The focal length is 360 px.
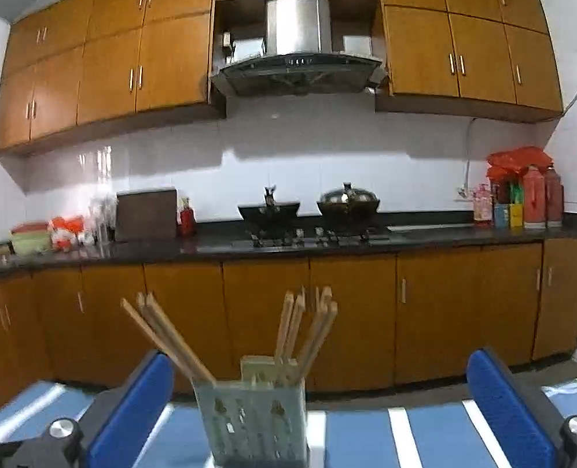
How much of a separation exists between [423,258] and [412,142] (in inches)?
33.99

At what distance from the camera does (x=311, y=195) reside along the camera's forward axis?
2081 millimetres

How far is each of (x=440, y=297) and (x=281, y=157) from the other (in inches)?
46.75

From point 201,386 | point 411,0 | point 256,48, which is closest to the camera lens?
point 201,386

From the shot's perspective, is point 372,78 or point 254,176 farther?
point 254,176

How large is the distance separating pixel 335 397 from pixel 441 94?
1.656 m

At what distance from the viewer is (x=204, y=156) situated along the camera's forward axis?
2.098m

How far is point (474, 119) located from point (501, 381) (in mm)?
2354

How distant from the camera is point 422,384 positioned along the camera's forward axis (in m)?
1.647

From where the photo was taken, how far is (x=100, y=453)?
0.063 m

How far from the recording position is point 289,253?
5.019 ft

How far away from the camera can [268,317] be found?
156.4cm

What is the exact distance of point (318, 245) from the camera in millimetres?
1551

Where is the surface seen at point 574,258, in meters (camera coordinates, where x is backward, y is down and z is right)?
(-1.460, 0.110, 1.536)

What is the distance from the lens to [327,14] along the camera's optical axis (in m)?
1.680

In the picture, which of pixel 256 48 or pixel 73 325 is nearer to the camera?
pixel 73 325

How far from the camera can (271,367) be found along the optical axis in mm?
435

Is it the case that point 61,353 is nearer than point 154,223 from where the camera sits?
Yes

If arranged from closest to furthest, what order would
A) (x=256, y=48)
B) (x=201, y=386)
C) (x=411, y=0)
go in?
(x=201, y=386), (x=411, y=0), (x=256, y=48)

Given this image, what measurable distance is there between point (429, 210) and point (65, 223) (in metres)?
2.362

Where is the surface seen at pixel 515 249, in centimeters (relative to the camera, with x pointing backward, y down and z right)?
(-148.0, 6.2, 110.3)

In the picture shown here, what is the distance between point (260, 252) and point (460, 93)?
1325 mm

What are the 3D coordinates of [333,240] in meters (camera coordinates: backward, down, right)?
(-1.628, 0.027, 0.207)
